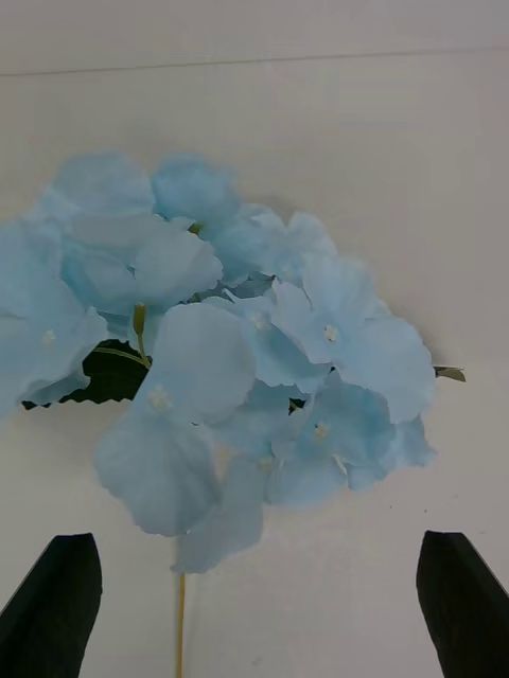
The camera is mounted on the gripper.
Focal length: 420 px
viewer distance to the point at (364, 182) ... 21.0 centimetres
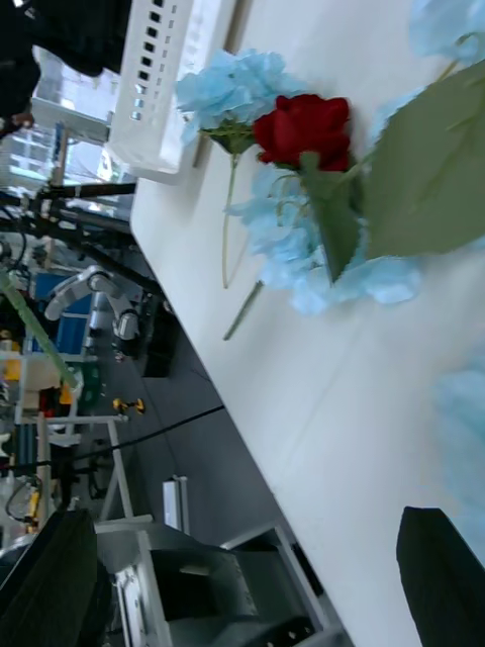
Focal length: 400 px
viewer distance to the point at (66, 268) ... 445.2 centimetres
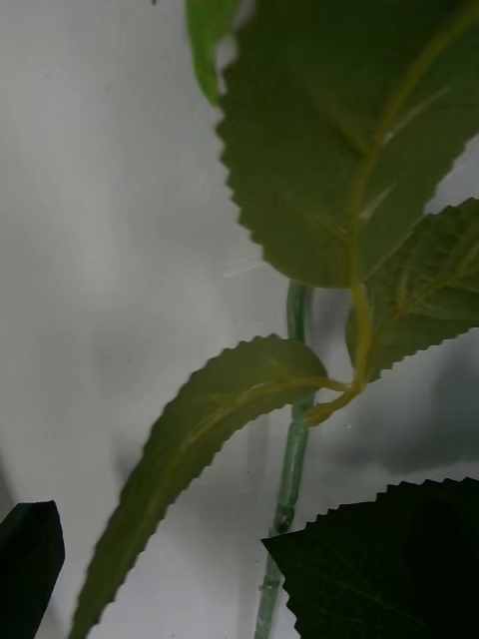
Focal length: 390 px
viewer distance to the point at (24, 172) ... 10.4 centimetres
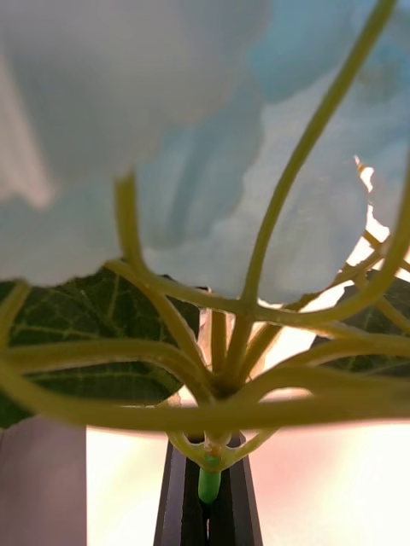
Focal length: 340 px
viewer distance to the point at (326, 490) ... 33.1 centimetres
